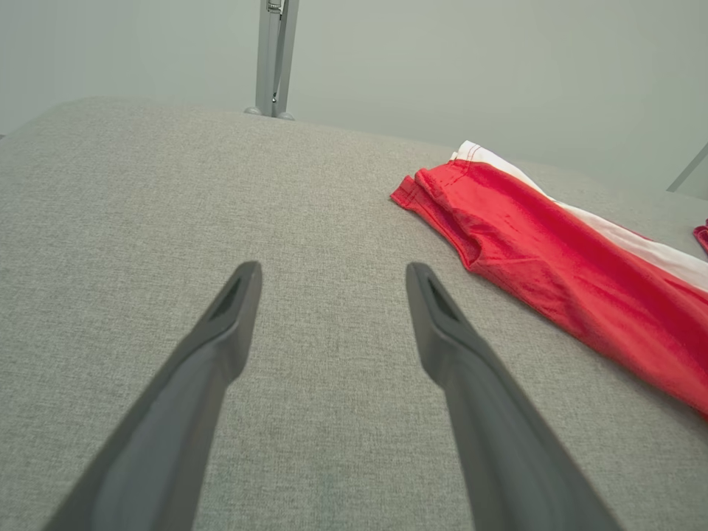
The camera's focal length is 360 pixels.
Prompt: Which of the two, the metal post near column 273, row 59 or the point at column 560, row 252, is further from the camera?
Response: the metal post near column 273, row 59

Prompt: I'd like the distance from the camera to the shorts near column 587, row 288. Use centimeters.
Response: 26.8 cm

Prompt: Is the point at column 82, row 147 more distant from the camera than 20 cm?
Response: yes

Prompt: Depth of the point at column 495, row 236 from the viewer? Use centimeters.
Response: 26.0 cm

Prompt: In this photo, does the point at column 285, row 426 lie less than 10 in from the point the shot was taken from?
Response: yes

